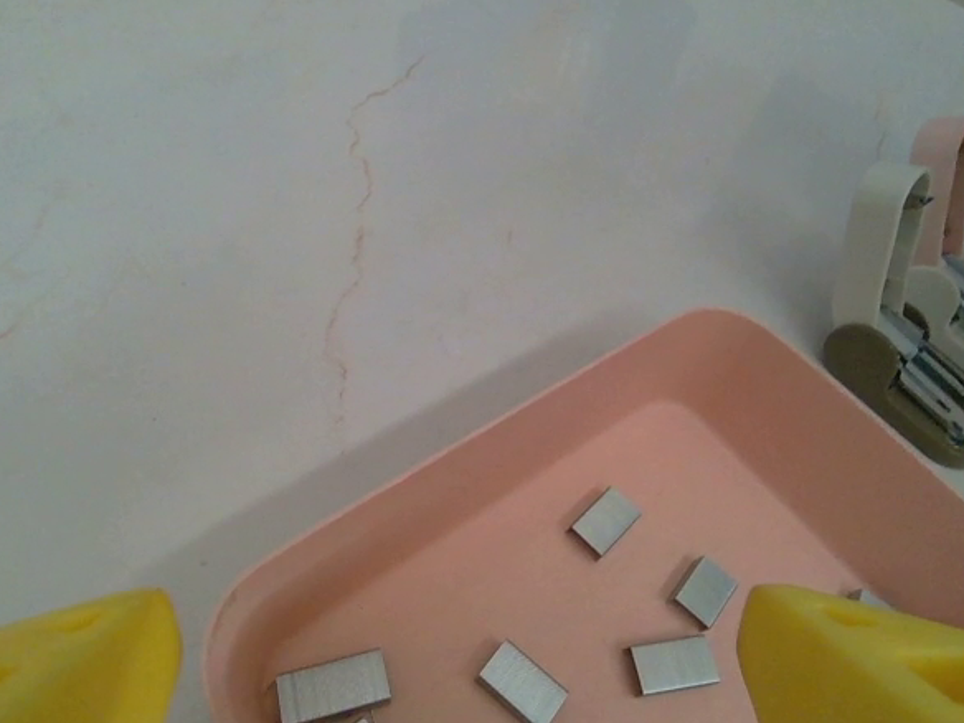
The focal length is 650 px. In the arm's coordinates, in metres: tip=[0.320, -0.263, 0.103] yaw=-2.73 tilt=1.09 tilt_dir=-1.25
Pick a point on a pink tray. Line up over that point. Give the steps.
Pink tray: pixel (464, 463)
Spot straight below the gripper: (407, 718)
Gap right in the image ≈ 0.009 m
Gap up in the image ≈ 0.054 m
Image right, in the arm's axes = (cos(yaw), sin(yaw)) = (cos(-2.73), sin(-2.73)) = (-0.916, -0.400)
Image up, in the arm's axes = (-sin(yaw), cos(yaw)) = (0.400, -0.916)
Move = gap right * image right + gap up * image up = 0.009 * (-0.916, -0.400) + 0.054 * (0.400, -0.916) = (0.013, -0.053) m
Goal = tip + move = (0.320, -0.263) + (0.013, -0.053) = (0.333, -0.316) m
Distance to move = sqrt(0.013^2 + (-0.053)^2) = 0.055 m
Already lined up (within 0.02 m)? 0.055 >= 0.02, so no
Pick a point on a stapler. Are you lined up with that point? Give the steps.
Stapler: pixel (883, 297)
Spot straight below the gripper: (407, 718)
Gap right in the image ≈ 0.168 m
Gap up in the image ≈ 0.135 m
Image right, in the arm's axes = (cos(yaw), sin(yaw)) = (cos(-2.73), sin(-2.73)) = (-0.916, -0.400)
Image up, in the arm's axes = (-sin(yaw), cos(yaw)) = (0.400, -0.916)
Move = gap right * image right + gap up * image up = 0.168 * (-0.916, -0.400) + 0.135 * (0.400, -0.916) = (-0.100, -0.191) m
Goal = tip + move = (0.320, -0.263) + (-0.100, -0.191) = (0.220, -0.454) m
Distance to move = sqrt((-0.100)^2 + (-0.191)^2) = 0.216 m
Lined up (within 0.02 m)? 0.216 >= 0.02, so no
